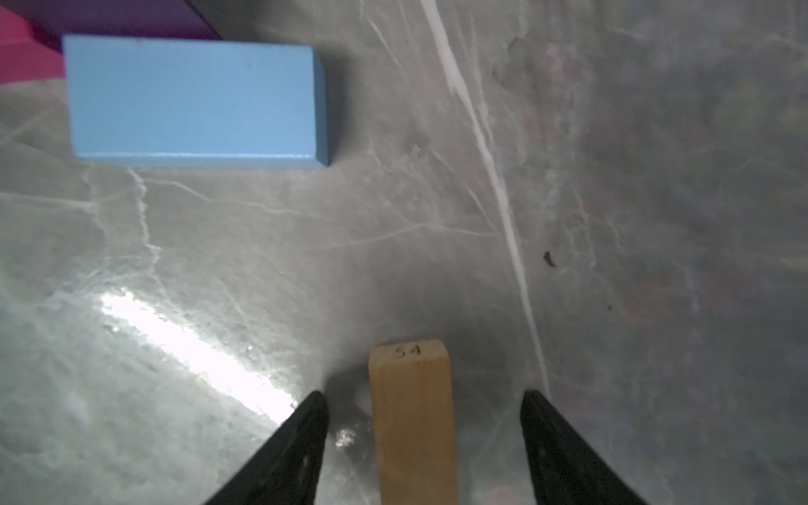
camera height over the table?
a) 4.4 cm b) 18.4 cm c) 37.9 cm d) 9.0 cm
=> d
